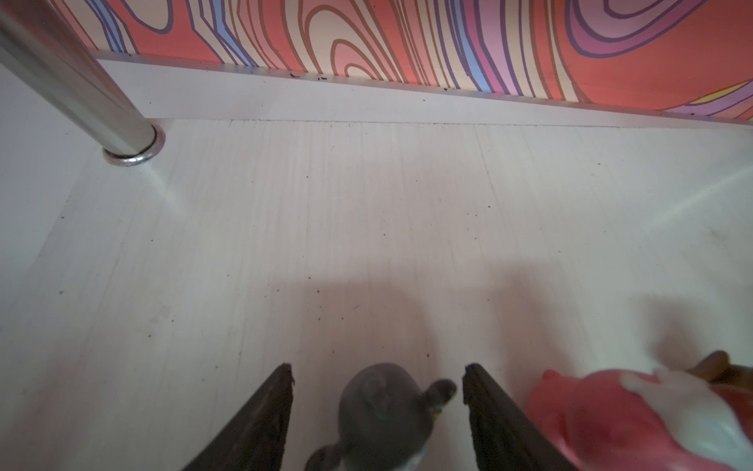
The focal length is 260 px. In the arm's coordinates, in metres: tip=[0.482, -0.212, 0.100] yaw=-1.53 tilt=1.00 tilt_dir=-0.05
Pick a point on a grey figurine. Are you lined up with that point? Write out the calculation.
Grey figurine: at (382, 412)
Spot straight below the gripper: (372, 382)
Offset right in the picture ≈ -0.001 m
Offset up in the picture ≈ -0.009 m
Picture right, in the arm's axes = (cos(yaw), sin(yaw)) = (cos(-1.53), sin(-1.53)) = (0.041, -0.999)
Picture up, in the arm's axes = (-sin(yaw), cos(yaw)) = (0.999, 0.041)
Move = offset right × picture right + offset up × picture up = -0.001 × (0.041, -0.999) + (-0.009) × (0.999, 0.041) = (-0.009, 0.001) m
Goal = tip + move = (0.482, -0.212) + (-0.009, 0.001) = (0.473, -0.211) m
Length of the move = √((-0.009)² + 0.001²) = 0.009 m
Lined up (within 0.02 m)? 0.009 < 0.02, so yes
